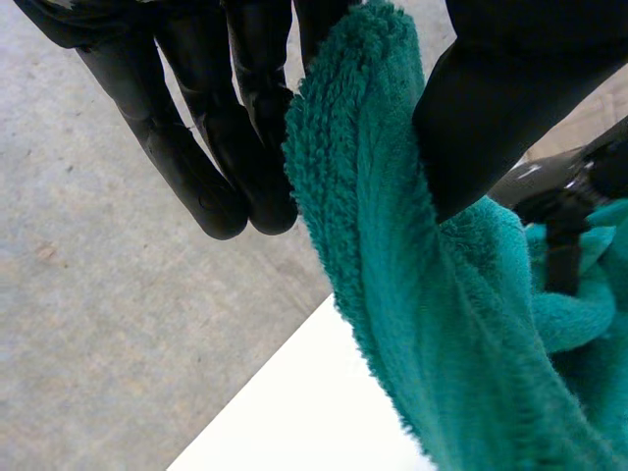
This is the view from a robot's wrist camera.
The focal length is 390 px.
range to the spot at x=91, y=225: 0.64 metres.
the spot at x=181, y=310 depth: 0.69 metres.
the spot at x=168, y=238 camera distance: 0.69 metres.
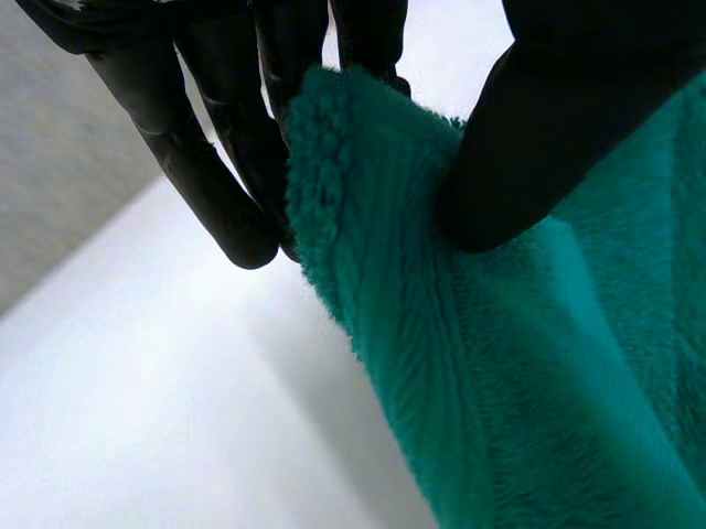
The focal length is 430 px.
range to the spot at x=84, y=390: 0.35 metres.
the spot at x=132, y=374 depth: 0.34 metres.
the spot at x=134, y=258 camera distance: 0.49 metres.
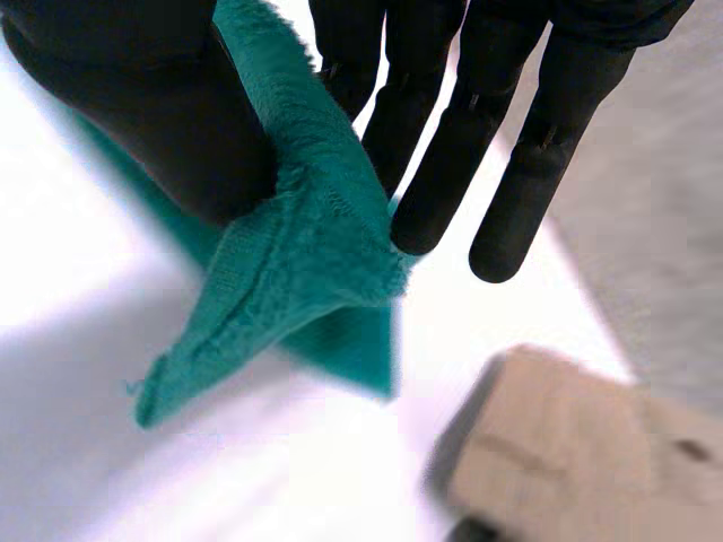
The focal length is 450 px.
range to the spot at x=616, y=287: 0.60 metres.
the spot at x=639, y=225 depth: 0.56 metres.
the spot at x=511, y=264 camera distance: 0.12 metres.
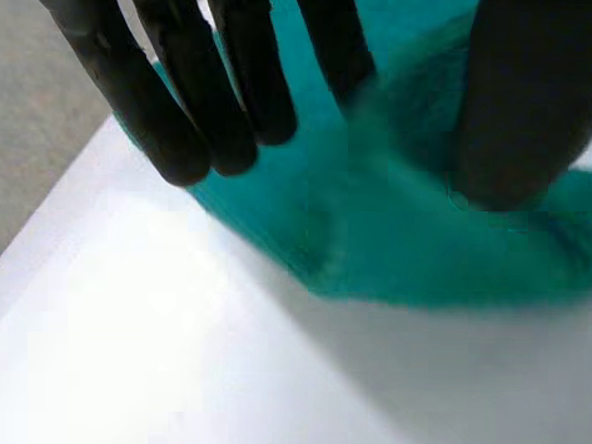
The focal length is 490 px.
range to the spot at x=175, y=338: 0.25 metres.
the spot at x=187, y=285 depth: 0.28 metres.
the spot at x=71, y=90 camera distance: 0.55 metres.
